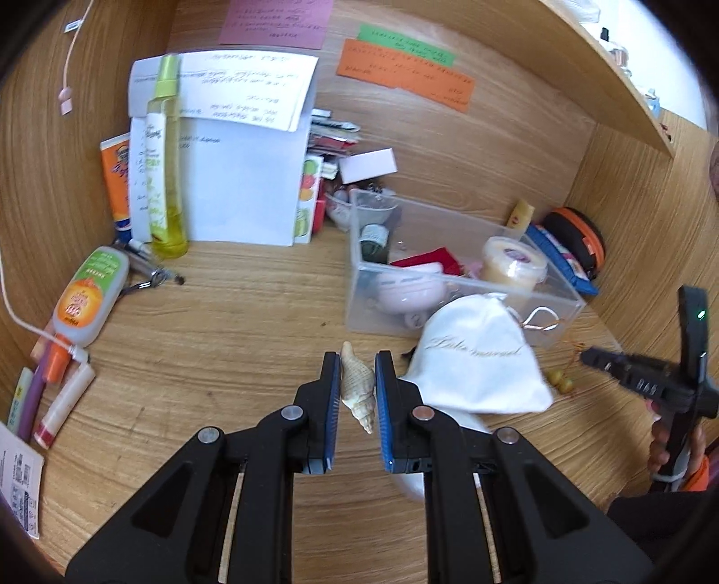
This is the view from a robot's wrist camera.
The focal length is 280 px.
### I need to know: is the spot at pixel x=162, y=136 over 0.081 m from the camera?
Yes

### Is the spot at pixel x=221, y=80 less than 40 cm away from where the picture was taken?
Yes

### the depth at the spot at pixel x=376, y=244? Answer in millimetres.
283 mm

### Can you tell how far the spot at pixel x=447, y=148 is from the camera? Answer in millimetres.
393 mm

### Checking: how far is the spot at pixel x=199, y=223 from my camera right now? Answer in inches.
11.0 in

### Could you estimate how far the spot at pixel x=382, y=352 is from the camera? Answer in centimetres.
11.6 cm

